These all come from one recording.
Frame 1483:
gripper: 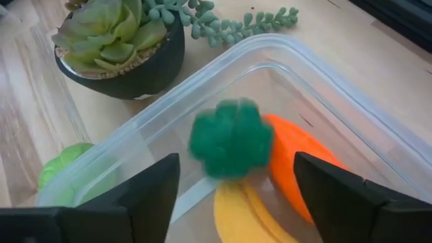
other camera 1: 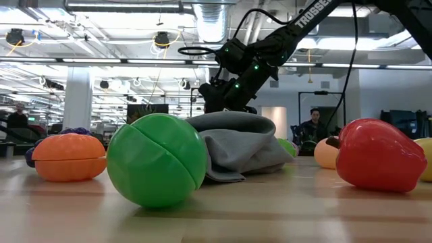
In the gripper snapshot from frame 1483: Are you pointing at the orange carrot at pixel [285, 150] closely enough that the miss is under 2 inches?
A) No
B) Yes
B
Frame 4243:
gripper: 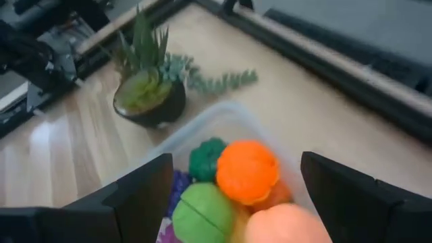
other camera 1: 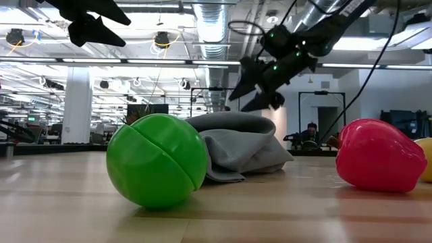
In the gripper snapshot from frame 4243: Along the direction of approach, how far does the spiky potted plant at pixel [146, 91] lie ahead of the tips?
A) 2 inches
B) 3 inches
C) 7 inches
C
